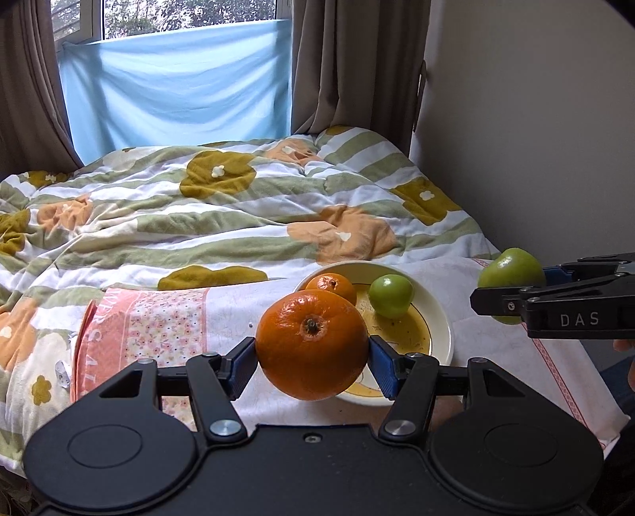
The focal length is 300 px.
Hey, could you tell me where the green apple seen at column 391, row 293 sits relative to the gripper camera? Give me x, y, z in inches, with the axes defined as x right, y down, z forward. [3.6, 0.8, 13.4]
